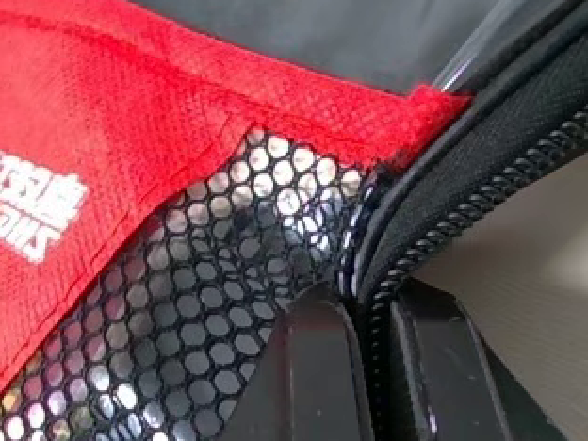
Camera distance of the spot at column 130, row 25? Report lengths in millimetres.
126 mm

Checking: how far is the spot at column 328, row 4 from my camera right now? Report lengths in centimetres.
11.4 cm

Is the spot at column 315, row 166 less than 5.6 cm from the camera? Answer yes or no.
no

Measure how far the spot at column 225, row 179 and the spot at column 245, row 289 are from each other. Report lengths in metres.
0.017 m

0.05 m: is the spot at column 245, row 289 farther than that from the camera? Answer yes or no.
yes

